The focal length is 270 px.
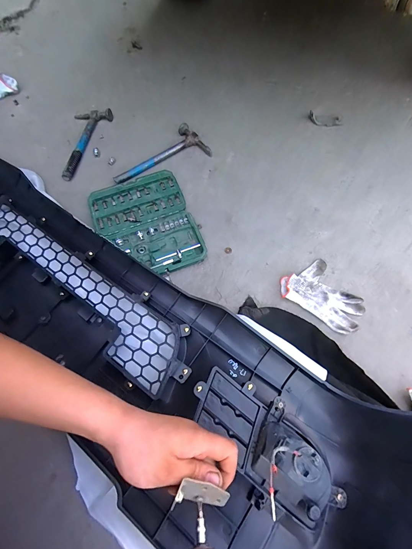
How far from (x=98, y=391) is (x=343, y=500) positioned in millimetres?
378

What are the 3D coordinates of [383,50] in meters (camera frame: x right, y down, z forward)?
(0.783, -0.990, 1.201)

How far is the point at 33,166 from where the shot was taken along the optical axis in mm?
793

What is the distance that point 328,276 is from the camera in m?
0.636

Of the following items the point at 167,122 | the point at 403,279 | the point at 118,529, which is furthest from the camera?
the point at 167,122

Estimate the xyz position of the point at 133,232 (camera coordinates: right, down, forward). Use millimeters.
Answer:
(-176, -101, 655)

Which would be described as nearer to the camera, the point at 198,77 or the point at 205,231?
the point at 205,231

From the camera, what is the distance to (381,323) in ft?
1.924

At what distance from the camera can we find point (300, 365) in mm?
496

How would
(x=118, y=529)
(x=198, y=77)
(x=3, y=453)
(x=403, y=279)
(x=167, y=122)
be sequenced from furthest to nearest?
(x=198, y=77) → (x=167, y=122) → (x=403, y=279) → (x=3, y=453) → (x=118, y=529)

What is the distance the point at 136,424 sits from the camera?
0.981ft

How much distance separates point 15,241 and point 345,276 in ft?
2.466

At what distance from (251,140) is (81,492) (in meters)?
0.950

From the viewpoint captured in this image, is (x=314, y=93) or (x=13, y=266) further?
(x=314, y=93)

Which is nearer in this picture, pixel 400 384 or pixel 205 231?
pixel 400 384

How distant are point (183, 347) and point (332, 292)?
0.356 meters

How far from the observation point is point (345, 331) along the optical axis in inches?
22.65

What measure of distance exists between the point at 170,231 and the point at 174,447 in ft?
1.544

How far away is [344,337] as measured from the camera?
57.1 cm

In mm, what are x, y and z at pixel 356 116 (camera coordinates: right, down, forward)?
(478, -501, 865)

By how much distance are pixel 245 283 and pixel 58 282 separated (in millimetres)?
403

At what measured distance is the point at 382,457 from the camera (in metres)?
0.398

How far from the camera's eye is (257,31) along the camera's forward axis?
3.943 feet
